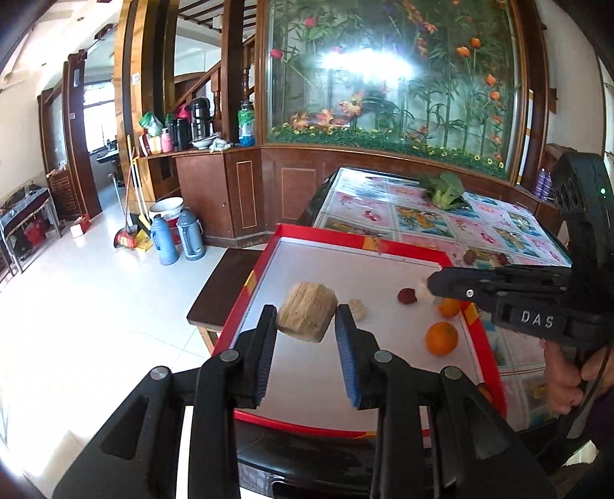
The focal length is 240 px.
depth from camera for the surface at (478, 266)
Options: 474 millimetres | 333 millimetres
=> 333 millimetres
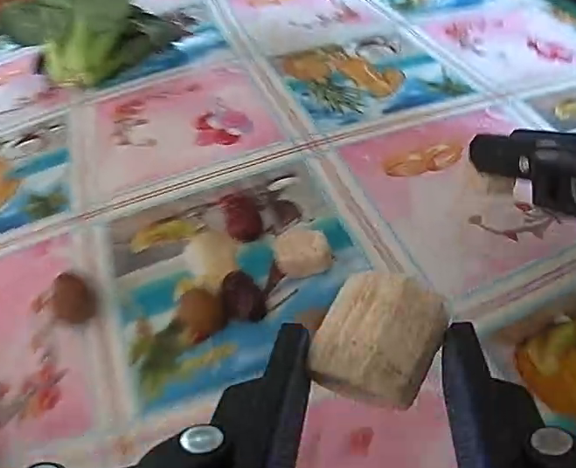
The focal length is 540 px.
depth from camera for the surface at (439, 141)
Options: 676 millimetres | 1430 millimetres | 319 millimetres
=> 319 millimetres
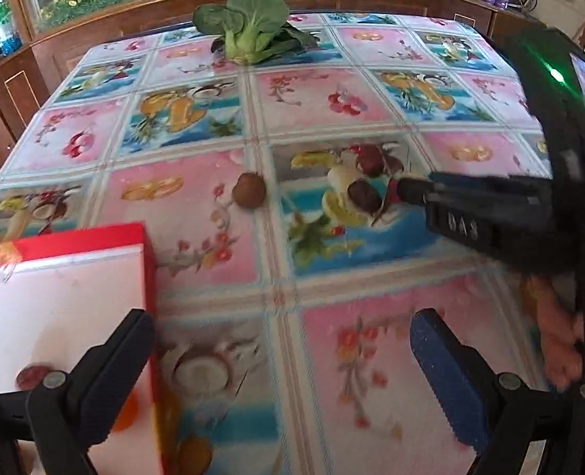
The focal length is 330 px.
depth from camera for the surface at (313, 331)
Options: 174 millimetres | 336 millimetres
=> 174 millimetres
